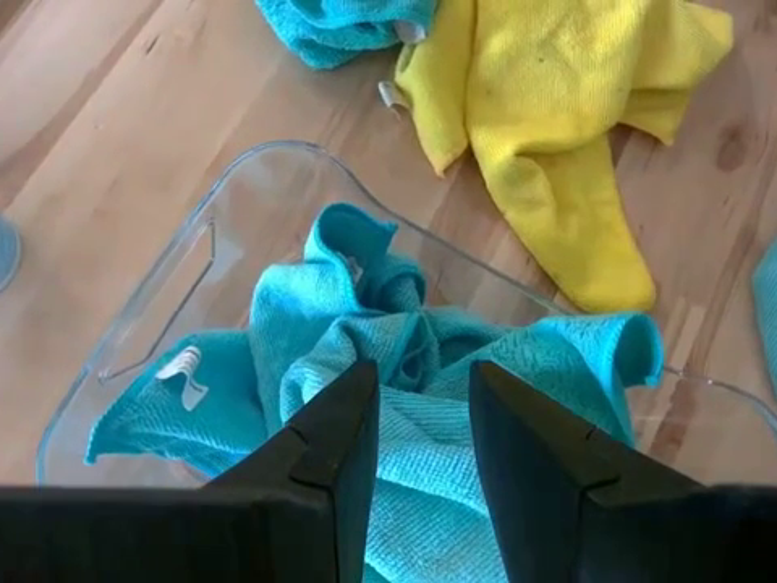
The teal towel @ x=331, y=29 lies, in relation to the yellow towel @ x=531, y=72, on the left side of it in the image.
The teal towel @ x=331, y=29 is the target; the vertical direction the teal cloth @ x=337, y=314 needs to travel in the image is up.
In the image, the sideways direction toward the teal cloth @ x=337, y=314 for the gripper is left.
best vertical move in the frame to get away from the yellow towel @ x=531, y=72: down
